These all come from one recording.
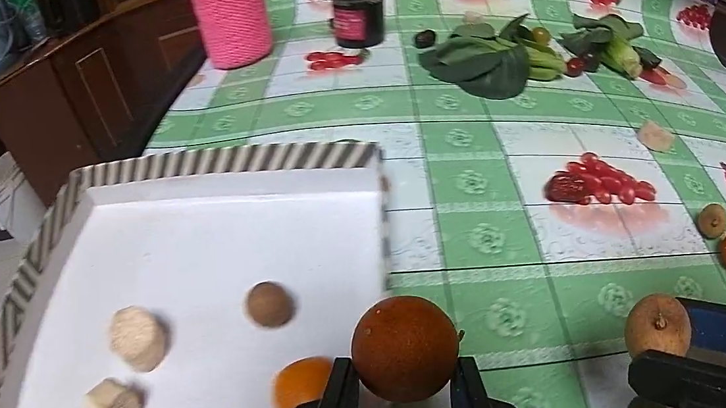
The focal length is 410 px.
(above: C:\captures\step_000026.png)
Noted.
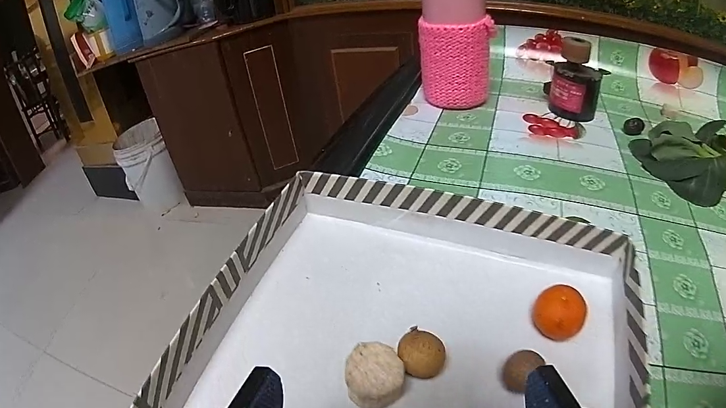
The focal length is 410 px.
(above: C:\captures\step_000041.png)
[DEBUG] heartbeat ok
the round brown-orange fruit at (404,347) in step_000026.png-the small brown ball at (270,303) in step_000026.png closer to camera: The round brown-orange fruit
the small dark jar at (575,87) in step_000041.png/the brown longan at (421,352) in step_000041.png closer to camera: The brown longan
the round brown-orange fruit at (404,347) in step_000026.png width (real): 30mm
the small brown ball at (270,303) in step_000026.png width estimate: 24mm
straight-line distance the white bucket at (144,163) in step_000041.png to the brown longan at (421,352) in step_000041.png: 1740mm
